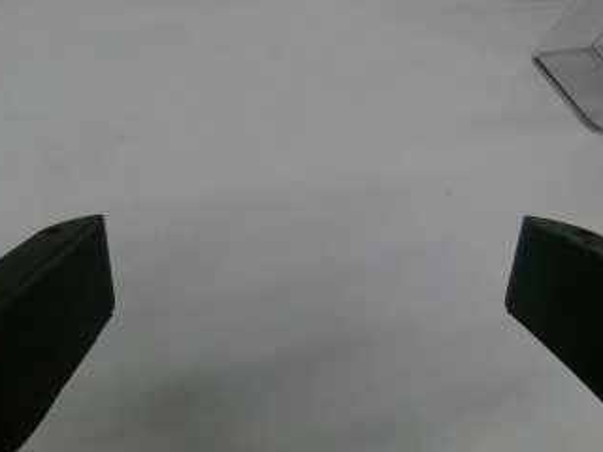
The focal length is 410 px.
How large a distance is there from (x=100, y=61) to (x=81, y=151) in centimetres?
5.1

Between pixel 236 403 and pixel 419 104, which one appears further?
pixel 419 104

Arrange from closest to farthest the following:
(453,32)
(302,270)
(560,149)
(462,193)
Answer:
(302,270) → (462,193) → (560,149) → (453,32)

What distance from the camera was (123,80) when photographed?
6.86 inches

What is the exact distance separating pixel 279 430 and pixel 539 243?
0.087 metres

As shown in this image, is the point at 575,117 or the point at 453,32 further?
the point at 453,32

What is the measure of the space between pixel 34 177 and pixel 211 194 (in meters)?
0.064

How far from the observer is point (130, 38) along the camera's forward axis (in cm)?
18.8

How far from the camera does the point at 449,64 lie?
0.712 feet

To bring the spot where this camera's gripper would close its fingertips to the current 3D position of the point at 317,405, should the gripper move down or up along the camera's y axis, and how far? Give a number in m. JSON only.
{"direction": "down", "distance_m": 0.047}

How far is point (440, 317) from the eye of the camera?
144mm

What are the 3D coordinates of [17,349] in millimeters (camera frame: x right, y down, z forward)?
(-44, 19, 61)

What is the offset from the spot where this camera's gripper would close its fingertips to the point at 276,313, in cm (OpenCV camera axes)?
(-1.3, 2.1, 2.1)

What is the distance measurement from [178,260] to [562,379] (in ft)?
0.446

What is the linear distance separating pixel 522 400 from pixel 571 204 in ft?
0.302

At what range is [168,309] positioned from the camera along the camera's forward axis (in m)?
0.129

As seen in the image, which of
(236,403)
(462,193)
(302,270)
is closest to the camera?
(236,403)

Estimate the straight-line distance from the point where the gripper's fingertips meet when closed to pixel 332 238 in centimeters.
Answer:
4.0

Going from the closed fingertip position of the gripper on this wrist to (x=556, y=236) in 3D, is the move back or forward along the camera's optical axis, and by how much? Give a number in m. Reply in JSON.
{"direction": "back", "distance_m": 0.046}

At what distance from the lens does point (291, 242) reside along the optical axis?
5.88 inches

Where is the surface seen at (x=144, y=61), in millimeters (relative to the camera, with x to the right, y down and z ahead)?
(-72, -75, 182)

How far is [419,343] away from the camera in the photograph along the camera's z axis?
138 mm

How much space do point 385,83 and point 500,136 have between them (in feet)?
0.195

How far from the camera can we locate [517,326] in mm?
147

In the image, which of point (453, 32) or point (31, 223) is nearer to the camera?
point (31, 223)

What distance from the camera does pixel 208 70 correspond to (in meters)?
0.185

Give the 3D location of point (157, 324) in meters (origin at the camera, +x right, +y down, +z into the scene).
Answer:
(-0.046, 0.031, 0.127)
